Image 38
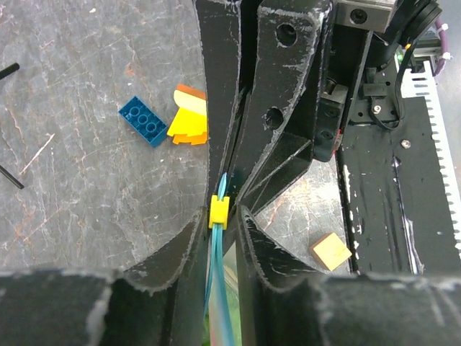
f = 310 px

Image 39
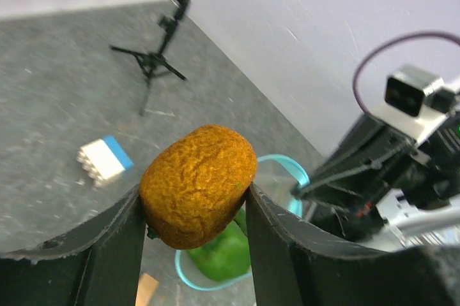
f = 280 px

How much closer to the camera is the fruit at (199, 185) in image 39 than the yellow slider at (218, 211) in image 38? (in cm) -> 2.2 centimeters
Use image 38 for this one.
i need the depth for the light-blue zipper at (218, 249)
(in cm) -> 13.7 centimeters
